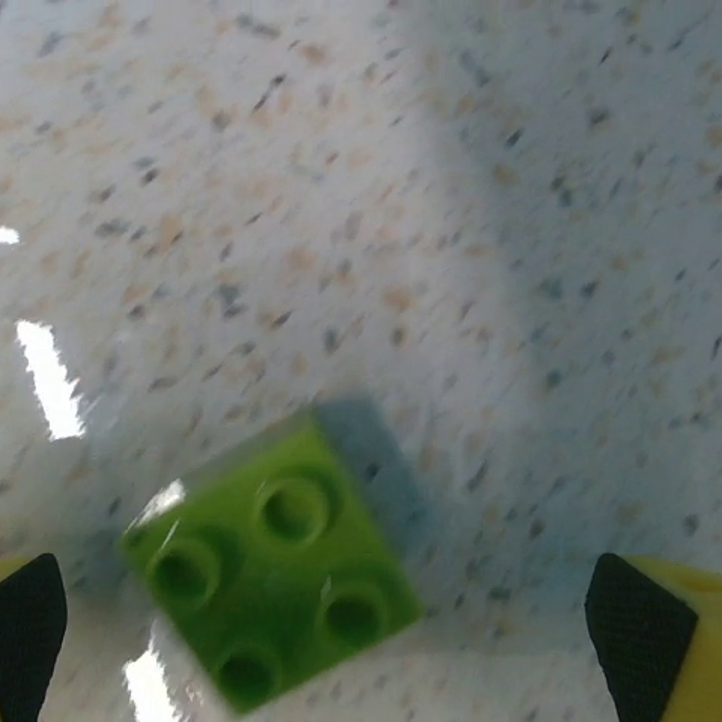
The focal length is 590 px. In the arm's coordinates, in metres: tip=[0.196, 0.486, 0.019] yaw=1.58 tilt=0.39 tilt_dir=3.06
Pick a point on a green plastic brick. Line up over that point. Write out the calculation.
Green plastic brick: at (276, 578)
Spot straight below the gripper: (325, 585)
Gap right in the image ~ -0.007 m
Gap up in the image ~ 0.007 m
Image right, in the arm's axes = (cos(yaw), sin(yaw)) = (cos(1.58), sin(1.58)) = (-0.009, 1.000)
Image up, in the arm's axes = (-sin(yaw), cos(yaw)) = (-1.000, -0.009)
Move = gap right * image right + gap up * image up = -0.007 * (-0.009, 1.000) + 0.007 * (-1.000, -0.009) = (-0.007, -0.007) m
Target = tip + move = (0.196, 0.486) + (-0.007, -0.007) = (0.189, 0.479) m
Length of the move = sqrt((-0.007)**2 + (-0.007)**2) = 0.010 m
Already lined up (within 0.02 m)? 0.010 < 0.02, so yes
